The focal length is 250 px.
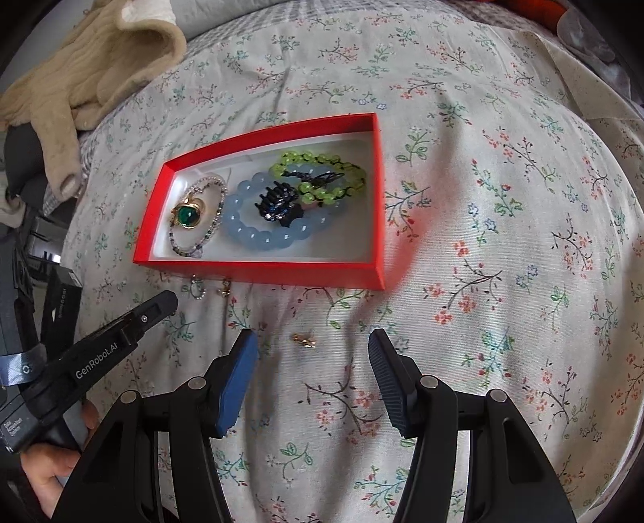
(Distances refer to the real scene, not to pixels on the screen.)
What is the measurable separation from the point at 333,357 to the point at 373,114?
0.494 ft

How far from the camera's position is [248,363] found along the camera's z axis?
0.328 ft

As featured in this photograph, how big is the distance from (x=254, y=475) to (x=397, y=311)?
0.16 m

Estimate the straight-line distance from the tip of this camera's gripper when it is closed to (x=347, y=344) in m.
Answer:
0.03

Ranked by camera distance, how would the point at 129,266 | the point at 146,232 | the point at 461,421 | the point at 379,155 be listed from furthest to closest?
the point at 129,266 → the point at 146,232 → the point at 379,155 → the point at 461,421

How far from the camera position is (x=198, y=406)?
65 mm

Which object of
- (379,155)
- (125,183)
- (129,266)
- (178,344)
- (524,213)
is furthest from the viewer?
(125,183)

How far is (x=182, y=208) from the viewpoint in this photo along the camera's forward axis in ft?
0.53

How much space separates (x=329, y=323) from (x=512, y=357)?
13.0 centimetres

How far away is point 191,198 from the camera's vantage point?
174 millimetres

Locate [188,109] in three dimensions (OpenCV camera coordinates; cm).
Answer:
(-21.6, -27.9, 31.5)

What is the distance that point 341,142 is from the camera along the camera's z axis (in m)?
0.14

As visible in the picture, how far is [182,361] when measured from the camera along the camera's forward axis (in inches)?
7.29

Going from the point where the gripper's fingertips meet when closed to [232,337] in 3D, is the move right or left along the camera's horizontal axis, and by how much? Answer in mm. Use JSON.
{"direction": "left", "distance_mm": 65}

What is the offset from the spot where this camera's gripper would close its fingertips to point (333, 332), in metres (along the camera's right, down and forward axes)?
(0.011, 0.002, 0.028)

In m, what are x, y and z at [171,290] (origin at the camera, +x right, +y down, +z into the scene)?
(-0.136, 0.017, 0.207)

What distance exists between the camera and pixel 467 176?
15.0 cm

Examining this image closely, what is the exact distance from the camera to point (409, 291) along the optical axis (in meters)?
0.15

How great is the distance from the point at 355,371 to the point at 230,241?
0.11 m

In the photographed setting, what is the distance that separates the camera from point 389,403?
0.08 m

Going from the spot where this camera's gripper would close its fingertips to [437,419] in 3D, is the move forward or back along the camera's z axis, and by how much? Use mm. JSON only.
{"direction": "back", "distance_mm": 71}

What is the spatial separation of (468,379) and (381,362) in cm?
8.0

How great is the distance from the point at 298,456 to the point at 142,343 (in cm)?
19.0

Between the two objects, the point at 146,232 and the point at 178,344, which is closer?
the point at 146,232

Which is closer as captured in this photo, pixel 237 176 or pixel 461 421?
pixel 461 421

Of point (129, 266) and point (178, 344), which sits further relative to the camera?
point (129, 266)

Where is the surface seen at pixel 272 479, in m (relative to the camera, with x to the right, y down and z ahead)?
(-0.031, 0.149, 0.130)
